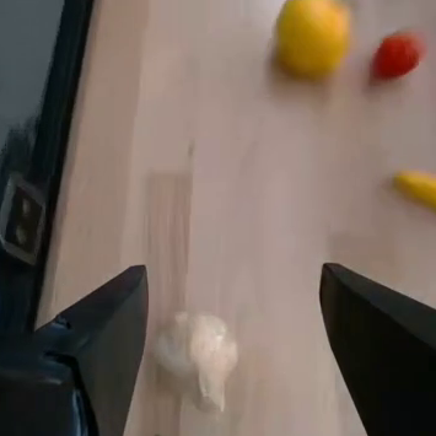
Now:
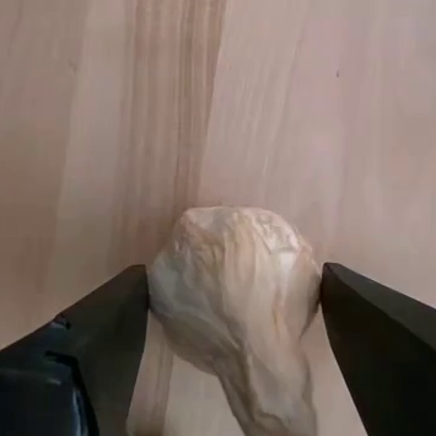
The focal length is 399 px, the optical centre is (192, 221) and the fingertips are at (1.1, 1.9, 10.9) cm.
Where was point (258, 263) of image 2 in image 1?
[206, 339]
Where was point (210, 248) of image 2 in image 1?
[185, 331]
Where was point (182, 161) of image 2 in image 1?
[175, 288]
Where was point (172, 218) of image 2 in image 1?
[171, 319]
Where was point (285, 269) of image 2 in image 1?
[218, 342]
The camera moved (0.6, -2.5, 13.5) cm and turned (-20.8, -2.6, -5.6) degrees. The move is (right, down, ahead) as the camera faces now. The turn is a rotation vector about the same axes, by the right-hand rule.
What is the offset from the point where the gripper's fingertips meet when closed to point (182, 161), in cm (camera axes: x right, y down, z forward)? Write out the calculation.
In image 1: (175, 288)
Lens distortion: too large to triangulate
Depth ≈ 13.3 cm
Right of the camera = (x − centre x) × depth / focal length = (182 − 192) × 13.3 / 399 = -0.3 cm
Down from the camera = (y − centre y) × depth / focal length = (161 − 221) × 13.3 / 399 = -2.0 cm
From the fingertips = (right, down, depth) − fingertips = (-0.3, -2.0, 13.3) − (1.1, 1.9, 10.9) = (-1.4, -3.9, 2.4) cm
Would closing now pinch that exact spot? no
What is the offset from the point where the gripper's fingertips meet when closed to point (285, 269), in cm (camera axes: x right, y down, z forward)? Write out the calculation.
In image 1: (218, 342)
Lens distortion: small
With the camera's turn undone = (218, 342) rotated by (20.8, 2.6, 5.6) degrees = (230, 197)
Parallax in y = 197 − 269 = -72 px
Pixels from centre = 197 − 221 = -24 px
Depth = (focal length × move down − pixels from centre × move ahead) / parallax = (399 × (-2.5) − (-24) × 13.5) / (-72) = (-997.5 − (-324)) / (-72) = -673.5 / (-72) = 9.4 cm
Right of the camera = (x − centre x) × depth / focal length = (285 − 192) × 9.4 / 399 = 2.2 cm
Down from the camera = (y − centre y) × depth / focal length = (269 − 221) × 9.4 / 399 = 1.1 cm
From the fingertips = (right, down, depth) − fingertips = (2.2, 1.1, 9.4) − (1.1, 1.9, 10.9) = (1.1, -0.8, -1.5) cm
Would closing now pinch that exact spot? maybe
